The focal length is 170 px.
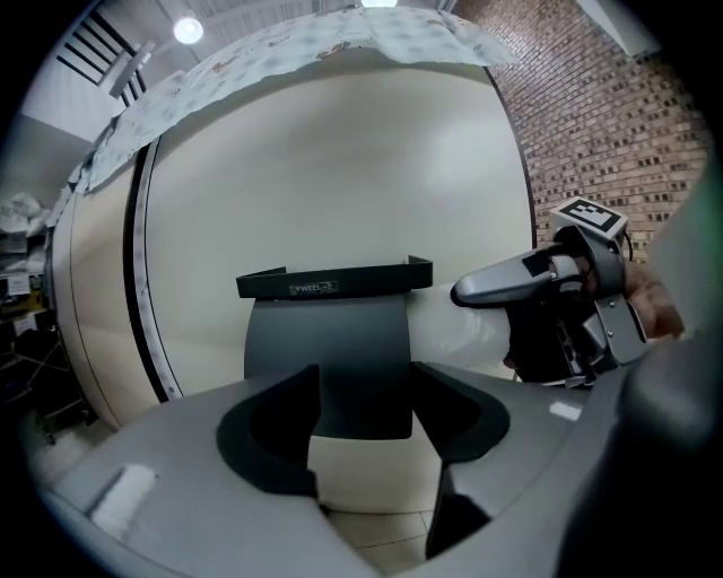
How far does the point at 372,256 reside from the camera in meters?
0.226

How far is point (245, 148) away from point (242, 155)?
14 millimetres

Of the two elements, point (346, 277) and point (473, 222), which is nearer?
point (346, 277)

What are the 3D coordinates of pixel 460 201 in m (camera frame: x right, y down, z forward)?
(0.137, -0.120, 0.206)

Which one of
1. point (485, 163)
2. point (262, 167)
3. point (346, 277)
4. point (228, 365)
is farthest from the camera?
point (228, 365)

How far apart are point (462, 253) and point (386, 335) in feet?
0.610

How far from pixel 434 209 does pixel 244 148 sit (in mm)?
335

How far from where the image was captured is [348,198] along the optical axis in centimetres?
21.7

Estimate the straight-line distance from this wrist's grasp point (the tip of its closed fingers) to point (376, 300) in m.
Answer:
0.046

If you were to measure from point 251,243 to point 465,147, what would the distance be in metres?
0.365

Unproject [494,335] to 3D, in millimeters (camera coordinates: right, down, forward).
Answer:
(107, 41, 116)

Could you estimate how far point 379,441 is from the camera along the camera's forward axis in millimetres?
265

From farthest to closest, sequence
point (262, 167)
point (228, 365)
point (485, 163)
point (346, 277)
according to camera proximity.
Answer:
1. point (228, 365)
2. point (262, 167)
3. point (485, 163)
4. point (346, 277)

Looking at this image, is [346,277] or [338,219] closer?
[346,277]

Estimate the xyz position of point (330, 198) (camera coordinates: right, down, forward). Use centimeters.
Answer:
(-4.5, -12.2, 21.9)

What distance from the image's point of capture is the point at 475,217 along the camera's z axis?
8.18 inches

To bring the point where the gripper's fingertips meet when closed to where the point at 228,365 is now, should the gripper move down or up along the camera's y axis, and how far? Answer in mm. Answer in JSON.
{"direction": "down", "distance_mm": 111}

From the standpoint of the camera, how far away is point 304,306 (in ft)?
0.426

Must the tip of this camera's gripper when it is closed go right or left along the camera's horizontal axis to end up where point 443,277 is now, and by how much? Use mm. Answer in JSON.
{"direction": "right", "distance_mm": 104}

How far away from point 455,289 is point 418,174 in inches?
6.85

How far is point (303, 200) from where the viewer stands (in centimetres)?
22.1

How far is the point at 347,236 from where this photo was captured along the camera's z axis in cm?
22.5

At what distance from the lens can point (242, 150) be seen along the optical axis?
0.705 ft

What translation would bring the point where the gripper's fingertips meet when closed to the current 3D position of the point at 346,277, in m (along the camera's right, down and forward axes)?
(-0.020, -0.060, 0.017)

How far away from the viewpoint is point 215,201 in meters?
0.232

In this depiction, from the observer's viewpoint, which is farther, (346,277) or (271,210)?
(271,210)
